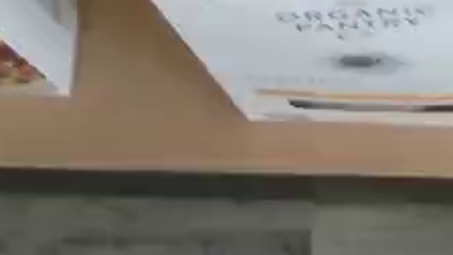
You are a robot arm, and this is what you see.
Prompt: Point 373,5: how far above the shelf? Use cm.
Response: 17

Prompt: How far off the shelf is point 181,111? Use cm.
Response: 0

